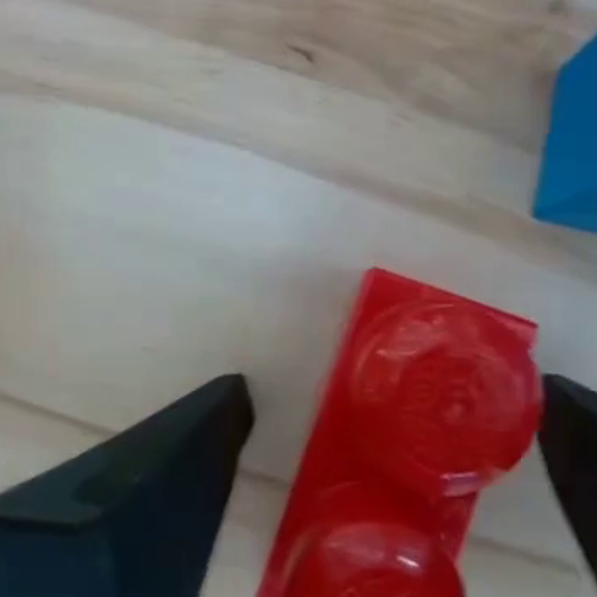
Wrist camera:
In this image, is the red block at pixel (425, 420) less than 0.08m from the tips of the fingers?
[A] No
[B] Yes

B

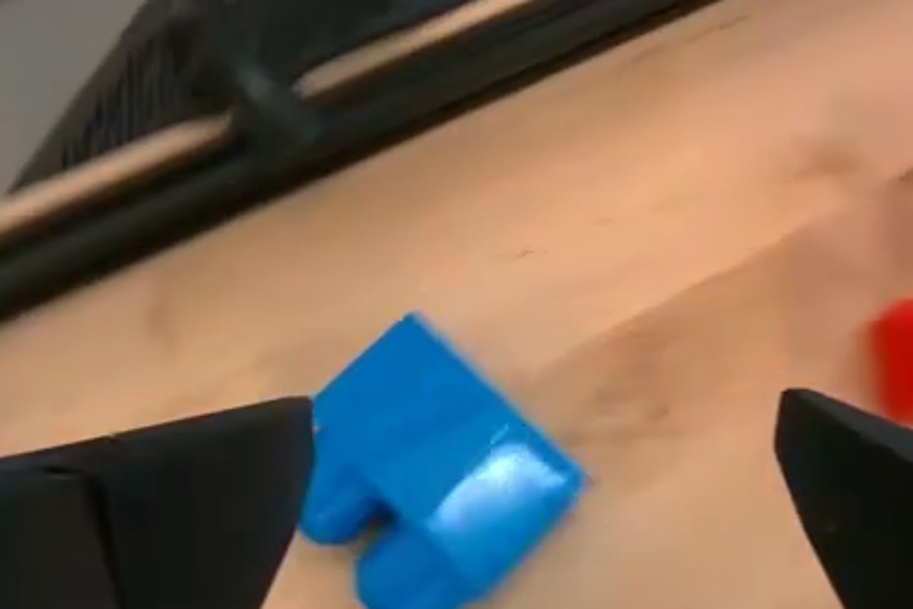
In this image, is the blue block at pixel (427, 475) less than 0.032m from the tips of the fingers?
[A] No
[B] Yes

A

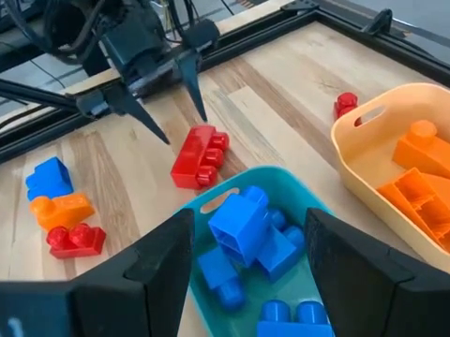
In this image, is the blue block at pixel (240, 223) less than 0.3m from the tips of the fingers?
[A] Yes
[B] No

A

